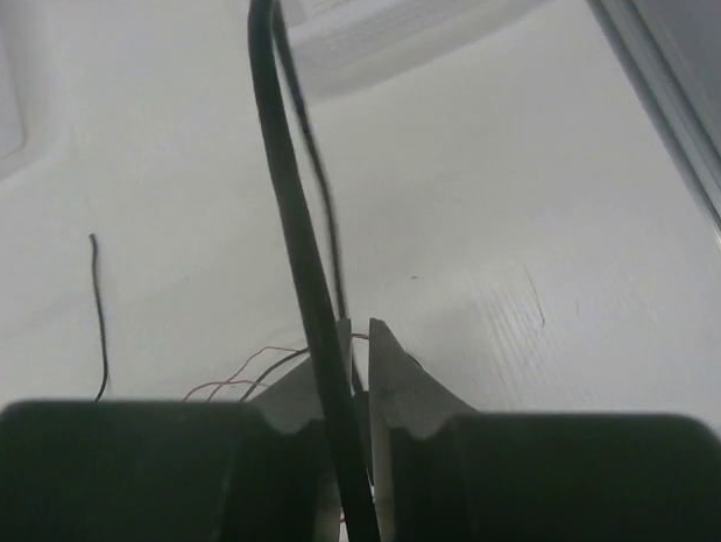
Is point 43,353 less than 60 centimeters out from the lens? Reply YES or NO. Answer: YES
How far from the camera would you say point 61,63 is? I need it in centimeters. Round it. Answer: roughly 50 centimeters
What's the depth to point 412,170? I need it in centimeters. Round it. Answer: roughly 40 centimeters
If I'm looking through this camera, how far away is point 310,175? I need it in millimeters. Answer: roughly 415 millimeters
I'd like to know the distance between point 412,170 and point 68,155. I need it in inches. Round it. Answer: roughly 14 inches
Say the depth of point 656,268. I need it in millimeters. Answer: roughly 344 millimeters
